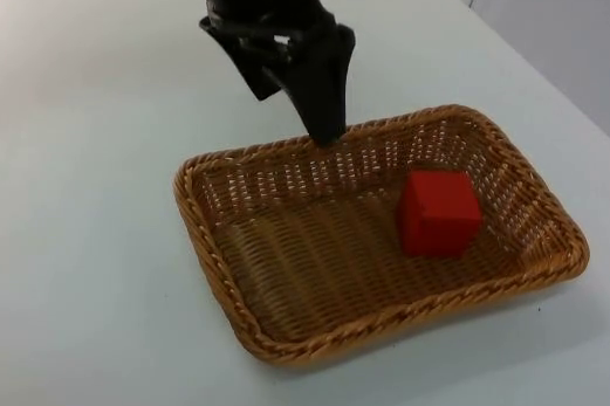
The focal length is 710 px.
Q: Can you tell how far the basket is from the camera? Use a full sentence.
A: The distance from the camera to the basket is 49.6cm.
Q: width of the cube? Use a full sentence.
A: In reality, the cube is 6.7cm wide.
Q: depth from camera for the cube
Use a full sentence.
A: The camera sees the cube at a depth of 55.2cm.
